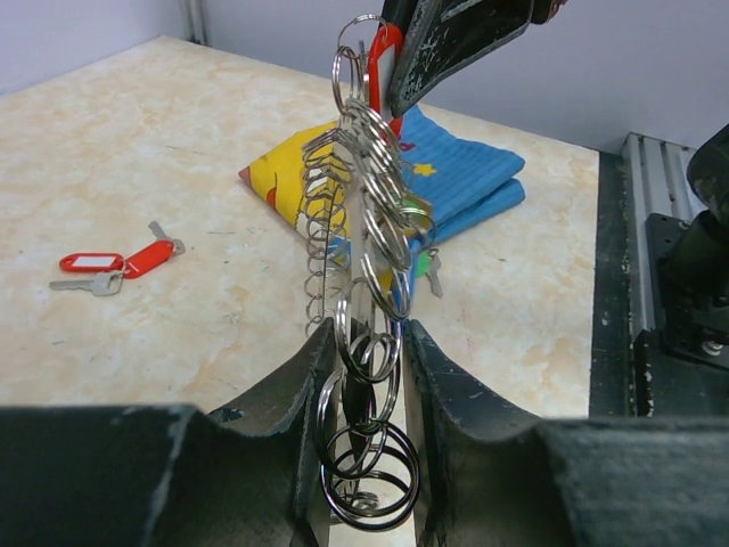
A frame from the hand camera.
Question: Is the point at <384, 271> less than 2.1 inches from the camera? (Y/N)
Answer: N

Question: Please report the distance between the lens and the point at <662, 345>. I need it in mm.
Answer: around 355 millimeters

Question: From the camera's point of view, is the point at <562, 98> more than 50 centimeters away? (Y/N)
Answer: Y

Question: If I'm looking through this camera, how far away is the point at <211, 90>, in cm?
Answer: around 60.6 centimeters

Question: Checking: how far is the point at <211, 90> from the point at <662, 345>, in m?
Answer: around 0.603 meters

